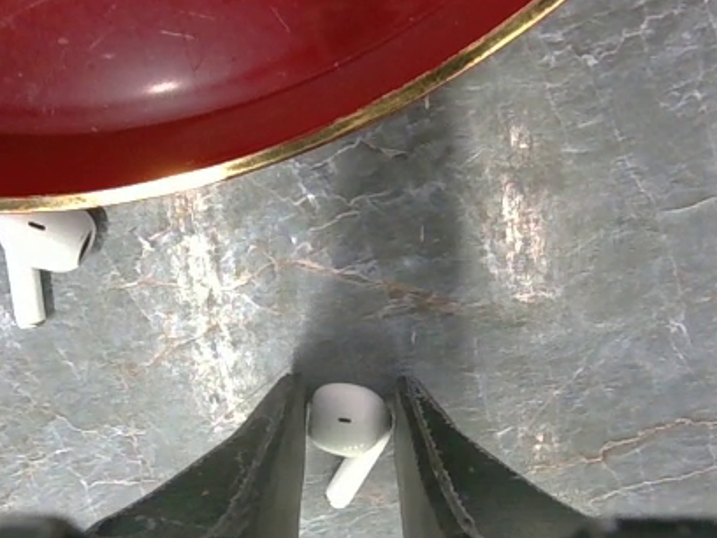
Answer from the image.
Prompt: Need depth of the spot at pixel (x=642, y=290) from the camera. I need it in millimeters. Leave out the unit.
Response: 142

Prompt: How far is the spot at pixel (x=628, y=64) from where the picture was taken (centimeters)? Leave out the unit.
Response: 13.0

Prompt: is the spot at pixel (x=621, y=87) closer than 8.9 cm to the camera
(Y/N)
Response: N

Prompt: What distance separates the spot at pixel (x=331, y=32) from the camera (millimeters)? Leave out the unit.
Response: 127

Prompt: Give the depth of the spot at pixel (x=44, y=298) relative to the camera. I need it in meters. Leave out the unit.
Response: 0.150

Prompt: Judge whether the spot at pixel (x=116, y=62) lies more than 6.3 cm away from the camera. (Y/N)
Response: Y

